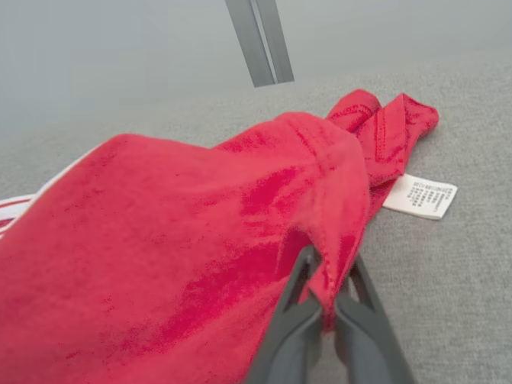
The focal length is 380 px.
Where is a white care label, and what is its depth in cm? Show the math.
Pixel: (420, 195)
Opposite edges: (390, 190), (450, 204)
Size in the image = √((450 − 390)² + (204 − 190)²) = 62 px
Actual size ≈ 3.1 cm
Distance from the camera = focal length × actual size / size in the image = 380 × 3.1 / 62 = 19.0 cm
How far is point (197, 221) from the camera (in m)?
0.146
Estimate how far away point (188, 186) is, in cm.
15.4
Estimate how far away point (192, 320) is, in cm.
13.7
